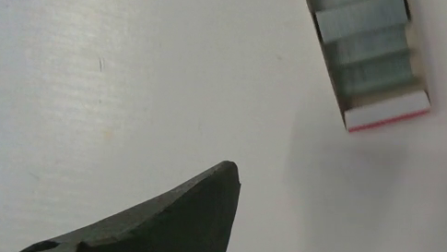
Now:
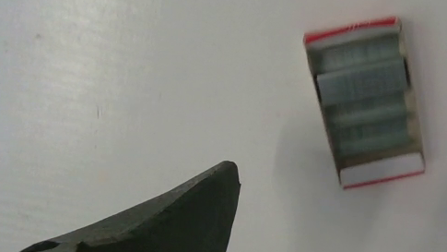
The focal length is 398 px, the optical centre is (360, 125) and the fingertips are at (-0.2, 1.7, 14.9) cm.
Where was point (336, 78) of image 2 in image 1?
[335, 15]
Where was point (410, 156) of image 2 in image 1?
[415, 95]
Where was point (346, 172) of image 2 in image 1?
[350, 113]
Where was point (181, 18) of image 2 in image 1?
out of view
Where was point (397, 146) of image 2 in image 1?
[401, 85]
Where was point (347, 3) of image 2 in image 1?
out of view
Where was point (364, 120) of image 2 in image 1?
[366, 59]
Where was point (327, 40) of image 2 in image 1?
out of view
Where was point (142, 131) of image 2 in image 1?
[145, 83]
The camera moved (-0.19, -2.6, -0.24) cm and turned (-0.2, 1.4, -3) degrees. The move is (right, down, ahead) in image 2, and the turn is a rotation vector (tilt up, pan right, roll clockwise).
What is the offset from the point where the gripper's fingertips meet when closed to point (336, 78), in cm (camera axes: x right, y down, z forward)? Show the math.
In image 1: (335, 15)
Lens distortion: small
With the camera's turn undone = (335, 15) rotated by (0.2, -1.4, 3) degrees = (331, 12)
Parallax in y = 12 - 78 = -66 px
Pixels from centre = 12 - 125 = -113 px
Depth = (focal length * move down - pixels from centre * move ahead) / parallax = (398 * (-2.6) - (-113) * (-0.24)) / (-66) = (-1034.8 - 27.12) / (-66) = -1061.92 / (-66) = 16.1 cm
Right of the camera = (x - centre x) * depth / focal length = (336 - 360) * 16.1 / 398 = -1.0 cm
Down from the camera = (y - centre y) * depth / focal length = (78 - 125) * 16.1 / 398 = -1.9 cm
From the fingertips = (right, down, depth) - fingertips = (-1.0, -1.9, 16.1) - (-0.2, 1.7, 14.9) = (-0.8, -3.6, 1.2) cm
Between the fingers? no
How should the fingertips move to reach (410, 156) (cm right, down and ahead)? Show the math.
In image 1: (415, 95)
Lens distortion: small
With the camera's turn undone = (415, 95) rotated by (0.2, -1.4, 3) degrees = (407, 96)
Parallax in y = 96 - 156 = -60 px
Pixels from centre = 96 - 125 = -29 px
Depth = (focal length * move down - pixels from centre * move ahead) / parallax = (398 * (-2.6) - (-29) * (-0.24)) / (-60) = (-1034.8 - 6.96) / (-60) = -1041.76 / (-60) = 17.4 cm
Right of the camera = (x - centre x) * depth / focal length = (410 - 360) * 17.4 / 398 = 2.2 cm
Down from the camera = (y - centre y) * depth / focal length = (156 - 125) * 17.4 / 398 = 1.4 cm
From the fingertips = (right, down, depth) - fingertips = (2.2, 1.4, 17.4) - (-0.2, 1.7, 14.9) = (2.4, -0.3, 2.5) cm
Between the fingers? no
